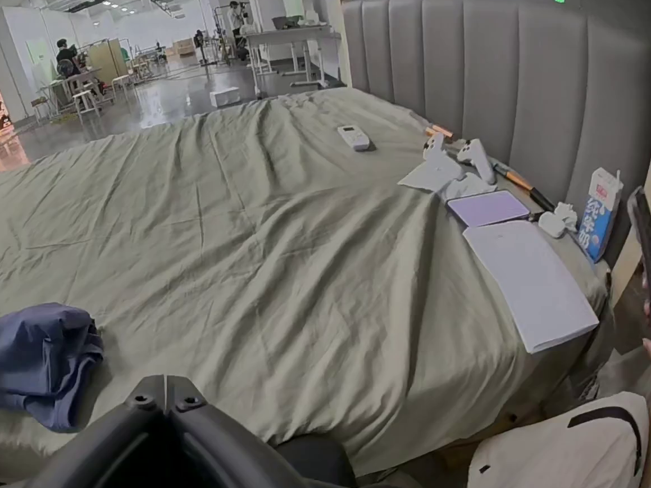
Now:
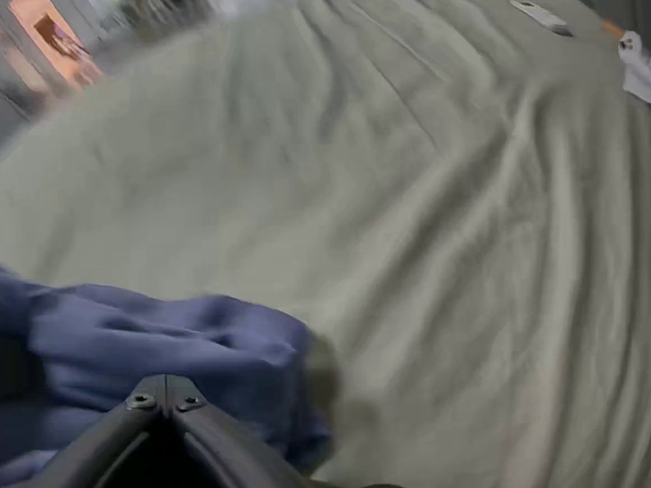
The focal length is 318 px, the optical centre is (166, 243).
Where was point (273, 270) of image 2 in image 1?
[98, 292]
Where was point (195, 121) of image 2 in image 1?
[85, 224]
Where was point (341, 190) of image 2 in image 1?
[137, 260]
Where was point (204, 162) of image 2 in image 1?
[83, 247]
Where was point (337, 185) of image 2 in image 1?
[136, 258]
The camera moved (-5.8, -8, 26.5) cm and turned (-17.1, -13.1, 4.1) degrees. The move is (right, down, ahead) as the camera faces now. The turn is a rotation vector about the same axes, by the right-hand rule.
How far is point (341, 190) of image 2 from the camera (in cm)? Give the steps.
Match in image 1: (137, 260)
Lens distortion: too large to triangulate
Depth: about 19.5 cm
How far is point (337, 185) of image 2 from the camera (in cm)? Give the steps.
Match in image 1: (136, 258)
Lens distortion: too large to triangulate
Depth: about 19.9 cm
